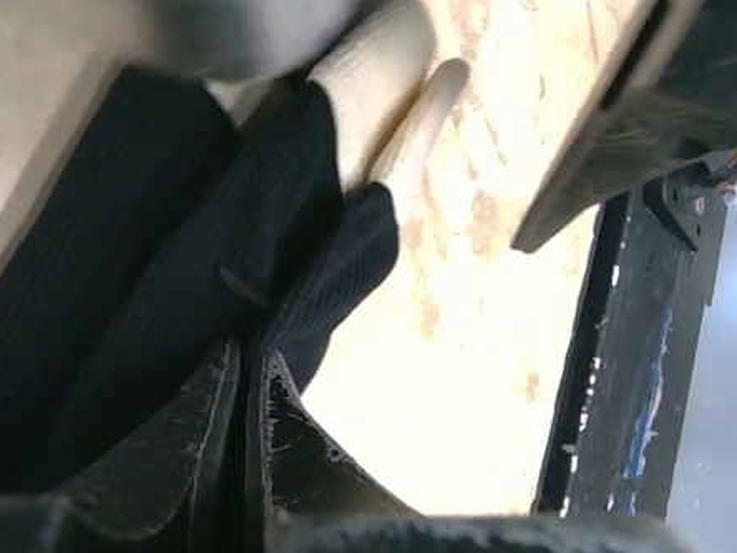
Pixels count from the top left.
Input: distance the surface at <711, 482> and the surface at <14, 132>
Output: 46.1cm
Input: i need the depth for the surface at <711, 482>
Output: 46.8cm
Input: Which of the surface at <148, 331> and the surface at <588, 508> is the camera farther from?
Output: The surface at <588, 508>
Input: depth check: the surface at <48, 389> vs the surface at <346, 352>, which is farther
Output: The surface at <346, 352>
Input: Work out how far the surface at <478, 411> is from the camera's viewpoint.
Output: 27.5cm
